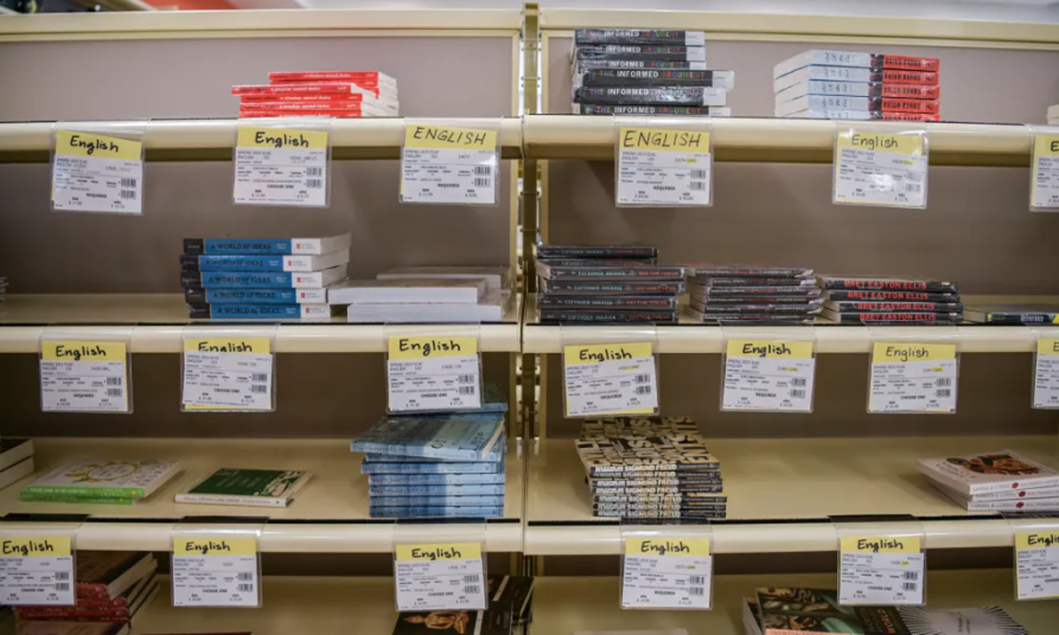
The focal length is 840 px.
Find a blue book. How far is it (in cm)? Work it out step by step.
Position in the image: (434, 436)
Opposite edges: (349, 444), (503, 433)
Size in the image = sqrt((503 - 349)^2 + (444 - 433)^2) = 154 px
Physical size ≈ 23.2 cm
Depth = focal length * physical size / size in the image = 840 * 23.2 / 154 = 126.5 cm
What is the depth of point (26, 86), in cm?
154.3
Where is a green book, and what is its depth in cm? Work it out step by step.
Position in the image: (247, 488)
Opposite edges: (176, 496), (311, 477)
Size in the image = sqrt((311 - 176)^2 + (496 - 477)^2) = 136 px
Physical size ≈ 21.4 cm
Depth = focal length * physical size / size in the image = 840 * 21.4 / 136 = 132.2 cm
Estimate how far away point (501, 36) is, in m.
1.51
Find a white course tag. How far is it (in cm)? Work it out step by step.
Position in the image: (449, 165)
Opposite edges: (401, 160), (498, 169)
Size in the image = sqrt((498 - 401)^2 + (169 - 160)^2) = 97 px
Physical size ≈ 13.2 cm
Depth = focal length * physical size / size in the image = 840 * 13.2 / 97 = 114.3 cm
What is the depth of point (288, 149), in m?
1.15
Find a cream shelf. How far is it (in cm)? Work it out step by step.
Position in the image: (822, 333)
Opposite edges: (522, 333), (1034, 333)
Size in the image = 1034 - 522 = 512 px
Physical size ≈ 73.8 cm
Depth = focal length * physical size / size in the image = 840 * 73.8 / 512 = 121.1 cm
